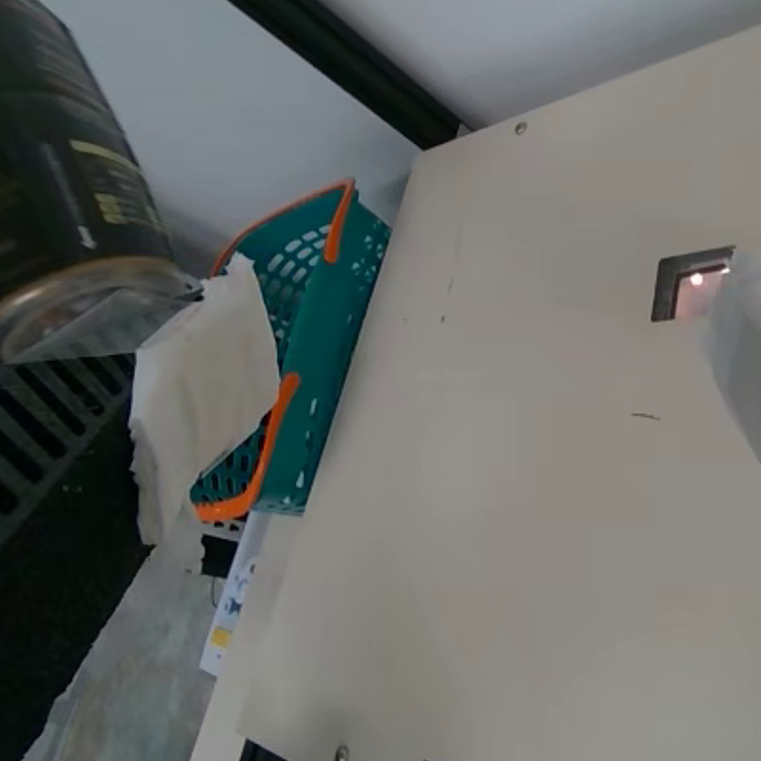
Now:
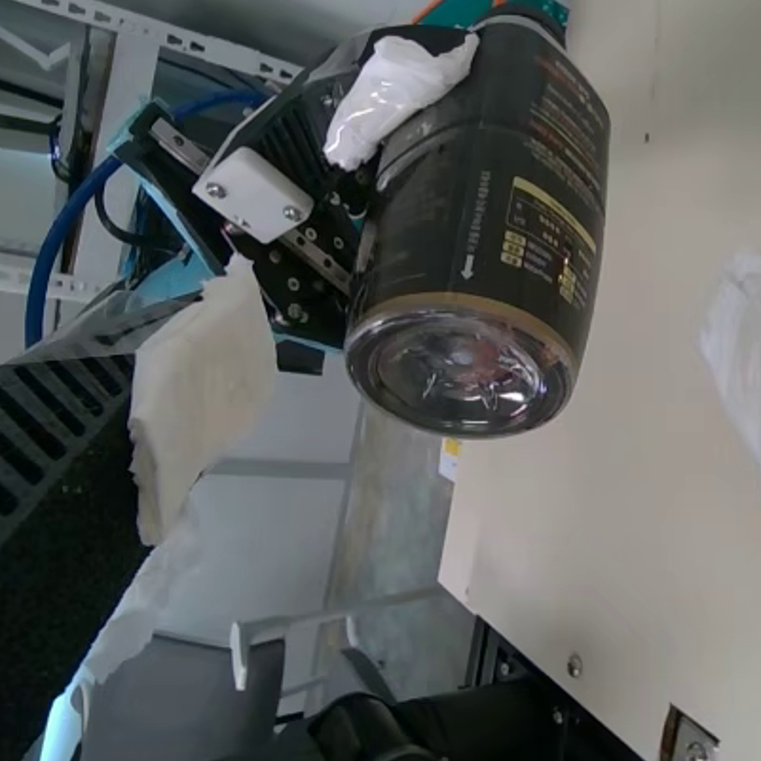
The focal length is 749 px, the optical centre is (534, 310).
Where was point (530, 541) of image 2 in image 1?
[311, 655]
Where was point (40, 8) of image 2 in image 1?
out of view
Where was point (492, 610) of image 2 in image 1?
[263, 734]
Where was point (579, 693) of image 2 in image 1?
out of view
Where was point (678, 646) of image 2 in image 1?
[435, 710]
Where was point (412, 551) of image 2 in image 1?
out of view
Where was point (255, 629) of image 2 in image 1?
out of view
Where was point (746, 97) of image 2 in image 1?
[514, 294]
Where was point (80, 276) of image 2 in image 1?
out of view
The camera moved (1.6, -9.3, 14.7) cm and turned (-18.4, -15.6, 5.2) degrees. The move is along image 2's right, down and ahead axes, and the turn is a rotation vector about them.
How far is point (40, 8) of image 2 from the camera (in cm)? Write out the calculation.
Match in image 1: out of view, so can't triangulate
Depth ~ 97.4 cm
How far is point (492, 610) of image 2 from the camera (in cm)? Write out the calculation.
Match in image 1: (263, 734)
Lens distortion: small
With the camera's turn undone = (263, 734) rotated by (18.4, 15.6, -5.2) degrees = (519, 454)
Disparity in y = 454 - 610 = -156 px
Pixels from centre = 454 - 310 = 144 px
Depth = (focal length * move down - pixels from centre * move ahead) / disparity = (749 * (-9.3) - 144 * 14.7) / (-156) = (-6965.7 - 2116.8) / (-156) = -9082.5 / (-156) = 58.2 cm
